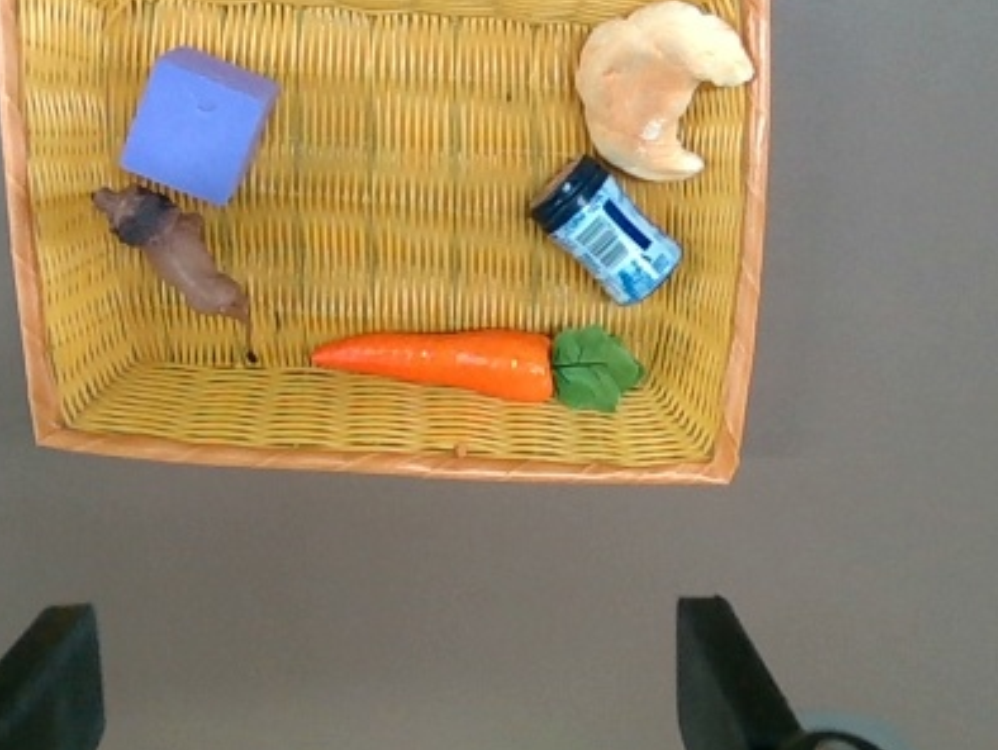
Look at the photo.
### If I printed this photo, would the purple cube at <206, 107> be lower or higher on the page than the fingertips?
higher

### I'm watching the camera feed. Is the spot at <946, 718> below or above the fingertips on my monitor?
below

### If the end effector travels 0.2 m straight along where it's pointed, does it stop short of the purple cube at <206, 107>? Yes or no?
yes

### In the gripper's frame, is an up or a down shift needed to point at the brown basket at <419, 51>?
up

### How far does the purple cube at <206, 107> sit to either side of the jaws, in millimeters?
left: 114 mm

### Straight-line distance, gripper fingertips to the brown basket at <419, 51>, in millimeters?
around 423 mm

